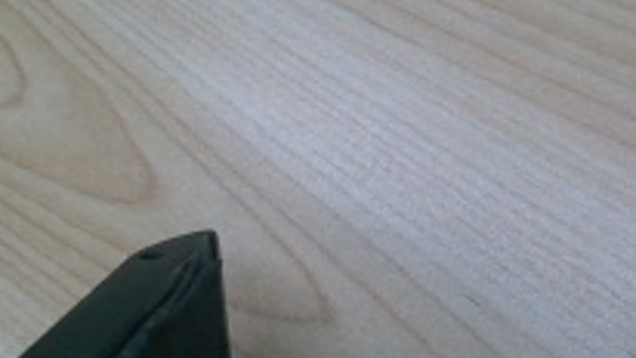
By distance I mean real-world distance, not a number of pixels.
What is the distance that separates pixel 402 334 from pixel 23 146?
0.08 m

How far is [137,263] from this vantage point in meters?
0.08

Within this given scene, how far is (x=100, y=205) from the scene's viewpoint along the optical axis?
0.405 ft

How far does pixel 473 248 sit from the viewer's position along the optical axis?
0.11 meters

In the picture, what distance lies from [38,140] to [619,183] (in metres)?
0.10

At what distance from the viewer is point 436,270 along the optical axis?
0.11 meters

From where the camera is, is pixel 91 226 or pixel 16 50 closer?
pixel 91 226

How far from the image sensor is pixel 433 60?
0.13 m

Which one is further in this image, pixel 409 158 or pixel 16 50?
pixel 16 50

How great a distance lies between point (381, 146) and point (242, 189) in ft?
0.08

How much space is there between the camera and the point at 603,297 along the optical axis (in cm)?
10.1

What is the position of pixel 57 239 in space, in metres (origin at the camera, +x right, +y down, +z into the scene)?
(-0.043, 0.010, 0.121)

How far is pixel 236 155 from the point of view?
125 millimetres

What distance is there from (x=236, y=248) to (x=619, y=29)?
0.283ft

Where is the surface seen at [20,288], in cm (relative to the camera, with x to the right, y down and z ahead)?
(-4.8, 1.8, 11.7)

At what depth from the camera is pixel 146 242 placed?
0.12 metres

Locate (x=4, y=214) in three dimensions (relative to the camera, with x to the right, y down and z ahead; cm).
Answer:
(-5.3, 0.6, 12.5)

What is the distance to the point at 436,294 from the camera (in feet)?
0.34
